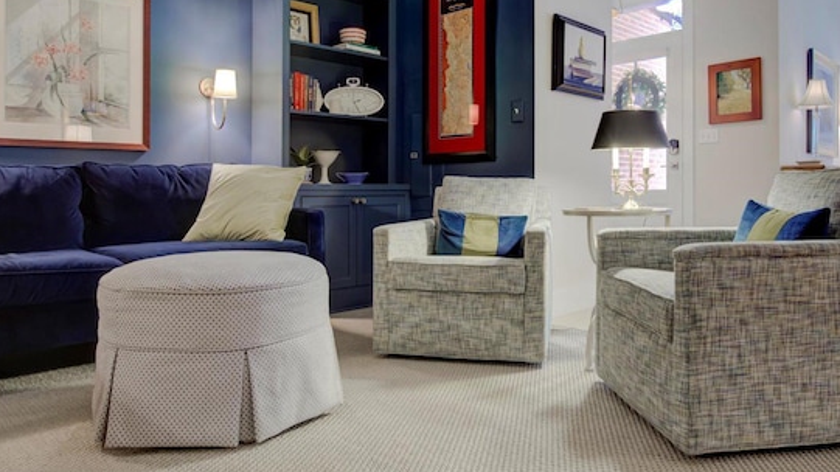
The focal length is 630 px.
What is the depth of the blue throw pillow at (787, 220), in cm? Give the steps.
Endpoints: (739, 220), (829, 229)
Actual span: about 28.6 cm
Span in the image = sqrt((829 - 739)^2 + (229 - 220)^2) = 90 px
Depth = focal length * actual span / span in the image = 630 * 28.6 / 90 = 200.2 cm
